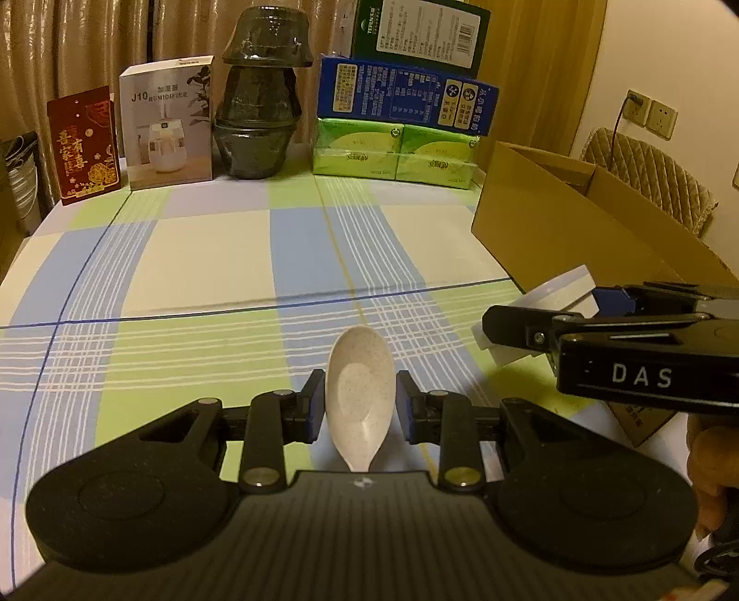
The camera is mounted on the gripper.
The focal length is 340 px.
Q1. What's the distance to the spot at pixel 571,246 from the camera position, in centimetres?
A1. 27.3

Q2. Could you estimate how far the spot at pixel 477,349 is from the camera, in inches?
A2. 11.0

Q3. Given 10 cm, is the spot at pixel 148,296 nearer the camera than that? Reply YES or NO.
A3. NO

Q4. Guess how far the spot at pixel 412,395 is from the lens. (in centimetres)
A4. 11.2

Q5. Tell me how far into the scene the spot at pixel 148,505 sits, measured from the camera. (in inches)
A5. 1.7

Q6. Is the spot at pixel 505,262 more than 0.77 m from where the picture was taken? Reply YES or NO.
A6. NO

